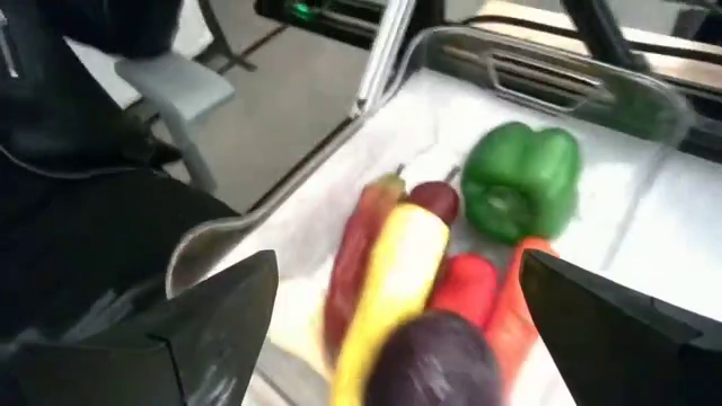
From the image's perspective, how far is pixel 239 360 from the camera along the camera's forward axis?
82mm

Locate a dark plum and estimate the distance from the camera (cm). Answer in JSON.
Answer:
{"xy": [434, 360], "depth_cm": 13.8}

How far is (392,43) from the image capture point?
344 millimetres

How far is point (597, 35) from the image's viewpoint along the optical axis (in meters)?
0.279

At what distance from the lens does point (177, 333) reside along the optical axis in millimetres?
61

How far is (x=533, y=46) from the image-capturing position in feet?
1.017

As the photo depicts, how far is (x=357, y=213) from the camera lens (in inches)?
9.55

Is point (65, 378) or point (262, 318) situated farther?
point (262, 318)

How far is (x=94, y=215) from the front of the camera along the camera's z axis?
1.520ft

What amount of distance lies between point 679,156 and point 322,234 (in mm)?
296

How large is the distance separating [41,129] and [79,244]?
0.539 feet

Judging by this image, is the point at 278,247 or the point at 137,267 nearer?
the point at 278,247

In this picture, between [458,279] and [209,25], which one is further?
[209,25]

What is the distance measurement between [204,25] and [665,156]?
1.761m

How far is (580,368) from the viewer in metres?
0.081

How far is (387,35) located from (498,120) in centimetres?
13.0

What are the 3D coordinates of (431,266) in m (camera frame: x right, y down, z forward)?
(0.033, 0.029, 0.178)

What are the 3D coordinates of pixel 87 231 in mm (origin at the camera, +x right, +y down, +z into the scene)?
(-341, 30, 446)
